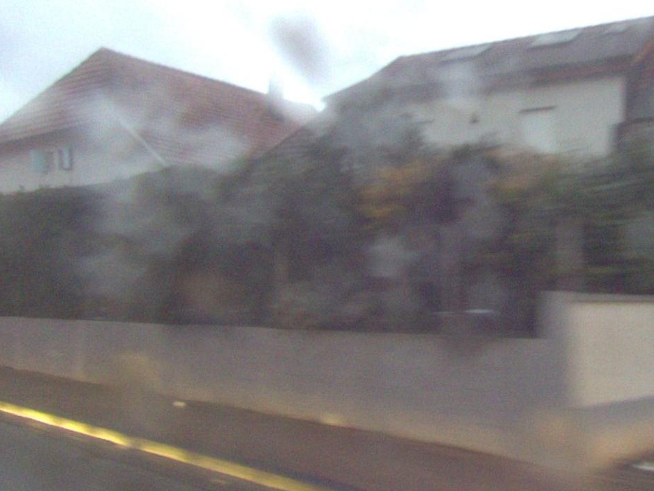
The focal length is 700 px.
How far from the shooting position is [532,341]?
545cm

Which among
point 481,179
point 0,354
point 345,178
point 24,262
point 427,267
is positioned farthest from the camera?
point 0,354

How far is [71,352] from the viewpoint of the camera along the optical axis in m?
12.2

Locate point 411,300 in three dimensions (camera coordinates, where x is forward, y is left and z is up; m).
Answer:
(6.75, -0.83, -0.52)

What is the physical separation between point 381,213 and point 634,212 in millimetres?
2465

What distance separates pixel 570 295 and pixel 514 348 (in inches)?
28.1

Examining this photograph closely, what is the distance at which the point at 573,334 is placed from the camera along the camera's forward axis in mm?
5102

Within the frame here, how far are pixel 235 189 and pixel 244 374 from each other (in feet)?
7.02

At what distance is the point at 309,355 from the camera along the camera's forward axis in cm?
760

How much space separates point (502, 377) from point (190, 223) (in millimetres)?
5024

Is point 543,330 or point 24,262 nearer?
point 543,330

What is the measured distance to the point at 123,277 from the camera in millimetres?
10802

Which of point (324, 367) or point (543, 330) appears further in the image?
point (324, 367)

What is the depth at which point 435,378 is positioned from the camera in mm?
6204

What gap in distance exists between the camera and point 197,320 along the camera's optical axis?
9599mm

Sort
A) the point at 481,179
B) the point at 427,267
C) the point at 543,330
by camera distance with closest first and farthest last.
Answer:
the point at 543,330 → the point at 481,179 → the point at 427,267

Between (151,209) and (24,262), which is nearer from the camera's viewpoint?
(151,209)

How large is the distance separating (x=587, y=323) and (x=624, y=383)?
66 centimetres

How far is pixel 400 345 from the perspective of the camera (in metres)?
6.56

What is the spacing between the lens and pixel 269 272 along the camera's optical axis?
27.9ft

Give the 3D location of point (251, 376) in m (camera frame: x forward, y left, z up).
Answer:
(8.35, 0.86, -1.49)

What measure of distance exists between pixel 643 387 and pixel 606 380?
52 centimetres

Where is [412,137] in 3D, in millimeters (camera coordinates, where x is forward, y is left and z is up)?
(9542, -1183, 1432)
